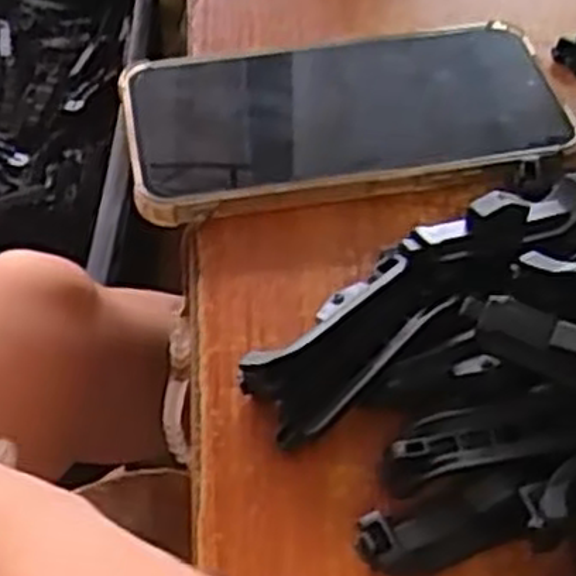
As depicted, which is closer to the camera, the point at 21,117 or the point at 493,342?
the point at 493,342

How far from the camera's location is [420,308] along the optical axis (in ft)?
1.025

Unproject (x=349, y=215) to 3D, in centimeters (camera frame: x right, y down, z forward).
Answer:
(2.2, -2.7, 36.6)

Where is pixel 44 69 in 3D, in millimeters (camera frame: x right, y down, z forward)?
(-229, -205, 921)

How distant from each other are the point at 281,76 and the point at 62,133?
521mm

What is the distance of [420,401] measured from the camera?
0.994ft

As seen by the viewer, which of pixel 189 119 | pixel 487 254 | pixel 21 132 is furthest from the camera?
pixel 21 132

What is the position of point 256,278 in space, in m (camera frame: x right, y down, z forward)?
(-0.011, -0.003, 0.343)

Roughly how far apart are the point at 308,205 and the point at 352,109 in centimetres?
4.9

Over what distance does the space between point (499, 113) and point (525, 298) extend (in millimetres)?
114

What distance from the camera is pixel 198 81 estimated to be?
0.390 m

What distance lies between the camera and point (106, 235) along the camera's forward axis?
73.7 cm

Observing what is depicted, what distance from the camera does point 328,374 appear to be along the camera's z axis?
12.09 inches

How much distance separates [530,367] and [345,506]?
6.6cm

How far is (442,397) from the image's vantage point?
0.987 feet

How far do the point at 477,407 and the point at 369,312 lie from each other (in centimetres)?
4.4

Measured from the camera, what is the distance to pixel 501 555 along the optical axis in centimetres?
28.7

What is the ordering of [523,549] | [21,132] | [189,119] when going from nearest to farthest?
[523,549], [189,119], [21,132]

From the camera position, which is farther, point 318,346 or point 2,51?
point 2,51

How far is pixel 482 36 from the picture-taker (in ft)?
1.339

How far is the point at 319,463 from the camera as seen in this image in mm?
302

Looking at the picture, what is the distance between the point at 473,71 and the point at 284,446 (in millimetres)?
184

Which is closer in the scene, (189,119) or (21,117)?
(189,119)
